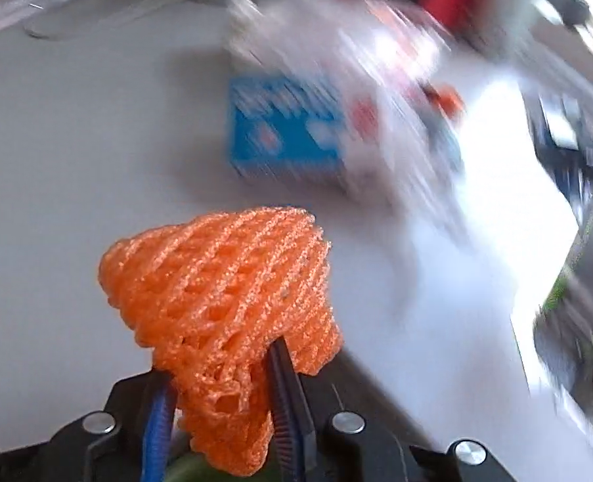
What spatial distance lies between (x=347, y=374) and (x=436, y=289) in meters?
0.089

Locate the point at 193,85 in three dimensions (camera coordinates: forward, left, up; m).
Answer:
(0.360, 0.094, 0.151)

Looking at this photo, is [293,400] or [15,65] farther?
[15,65]

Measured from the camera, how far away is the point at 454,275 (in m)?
0.284

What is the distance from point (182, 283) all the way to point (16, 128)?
31.6 cm

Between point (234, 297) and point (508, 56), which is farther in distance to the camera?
point (508, 56)

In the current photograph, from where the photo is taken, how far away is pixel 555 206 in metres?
0.356

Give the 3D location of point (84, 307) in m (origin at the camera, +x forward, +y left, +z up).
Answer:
(0.223, 0.130, -0.041)

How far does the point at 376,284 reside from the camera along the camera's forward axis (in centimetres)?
26.8

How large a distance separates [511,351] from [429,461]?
0.228 metres

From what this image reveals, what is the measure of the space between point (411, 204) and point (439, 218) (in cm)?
3.2

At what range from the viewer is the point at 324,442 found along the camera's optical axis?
0.075 metres

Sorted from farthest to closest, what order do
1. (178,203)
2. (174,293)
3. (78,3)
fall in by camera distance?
(78,3) → (178,203) → (174,293)

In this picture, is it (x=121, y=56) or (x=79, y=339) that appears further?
(x=121, y=56)

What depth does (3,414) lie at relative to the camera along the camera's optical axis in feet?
0.571

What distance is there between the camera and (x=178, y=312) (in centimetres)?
10.7

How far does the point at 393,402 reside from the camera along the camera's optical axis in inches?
8.96

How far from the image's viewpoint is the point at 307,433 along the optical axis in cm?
7.5

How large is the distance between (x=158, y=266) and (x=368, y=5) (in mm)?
346

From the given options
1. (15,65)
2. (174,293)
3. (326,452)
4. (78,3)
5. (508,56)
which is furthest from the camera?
(508,56)

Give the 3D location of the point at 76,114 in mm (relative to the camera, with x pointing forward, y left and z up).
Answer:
(317, 196, 119)

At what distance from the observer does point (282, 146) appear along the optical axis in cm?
26.2

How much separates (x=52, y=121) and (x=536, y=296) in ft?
1.464
